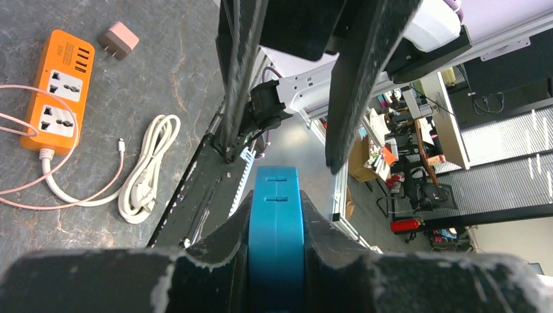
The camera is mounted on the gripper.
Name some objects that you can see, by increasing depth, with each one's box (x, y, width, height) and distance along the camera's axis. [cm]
- orange power strip: [21, 30, 74, 125], 35.8 cm
- pink charger: [98, 22, 42, 38], 43.5 cm
- cardboard box: [427, 155, 19, 11], 341.6 cm
- black office chair: [376, 156, 82, 57], 358.5 cm
- red fire extinguisher: [391, 218, 31, 15], 379.5 cm

